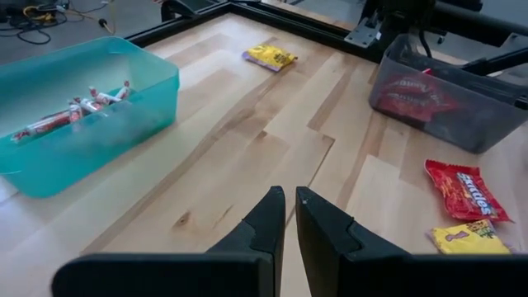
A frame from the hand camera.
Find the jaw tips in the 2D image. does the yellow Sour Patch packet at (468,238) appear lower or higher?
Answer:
Lower.
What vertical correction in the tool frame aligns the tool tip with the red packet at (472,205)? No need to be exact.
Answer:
100 mm down.
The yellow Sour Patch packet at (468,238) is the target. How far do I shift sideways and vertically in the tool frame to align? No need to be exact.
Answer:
183 mm right, then 111 mm down.
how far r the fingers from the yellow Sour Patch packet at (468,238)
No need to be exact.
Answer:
About 243 mm.
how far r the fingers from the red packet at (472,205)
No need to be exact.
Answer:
About 286 mm.
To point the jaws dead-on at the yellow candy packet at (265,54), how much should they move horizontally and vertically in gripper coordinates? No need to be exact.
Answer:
14 mm left, then 54 mm up.
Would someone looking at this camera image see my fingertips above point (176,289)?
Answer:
Yes.
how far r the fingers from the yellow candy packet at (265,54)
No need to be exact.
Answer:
About 405 mm.
